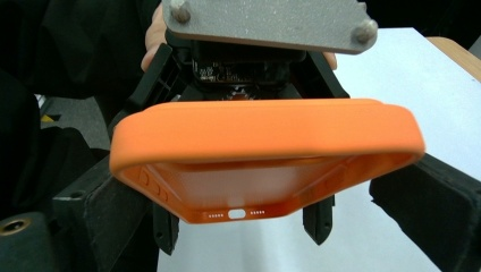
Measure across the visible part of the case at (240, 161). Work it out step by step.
Physical span ≈ 6.7 cm
Endpoints: (109, 164), (421, 157)
Span in pixels = √((421 − 109)² + (164 − 157)²) = 312 px
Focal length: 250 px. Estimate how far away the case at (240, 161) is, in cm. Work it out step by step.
Distance = focal length × physical span / span in pixels = 250 × 6.7 / 312 = 5.4 cm
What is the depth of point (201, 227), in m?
0.237
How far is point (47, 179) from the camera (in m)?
0.270
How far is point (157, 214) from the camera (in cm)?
12.2
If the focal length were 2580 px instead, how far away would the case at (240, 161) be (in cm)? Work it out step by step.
Distance = focal length × physical span / span in pixels = 2580 × 6.7 / 312 = 55.4 cm
